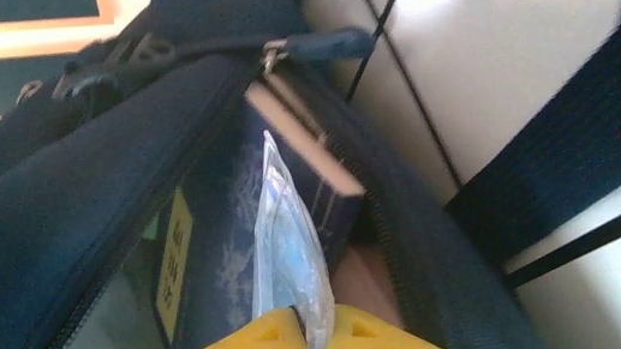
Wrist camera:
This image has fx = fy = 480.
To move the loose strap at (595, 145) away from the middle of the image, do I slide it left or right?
Right.
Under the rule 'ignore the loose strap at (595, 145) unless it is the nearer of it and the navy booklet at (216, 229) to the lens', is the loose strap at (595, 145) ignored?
No.
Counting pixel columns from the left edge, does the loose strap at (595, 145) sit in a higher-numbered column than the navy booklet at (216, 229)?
Yes.
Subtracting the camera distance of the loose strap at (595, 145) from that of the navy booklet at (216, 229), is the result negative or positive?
Positive.
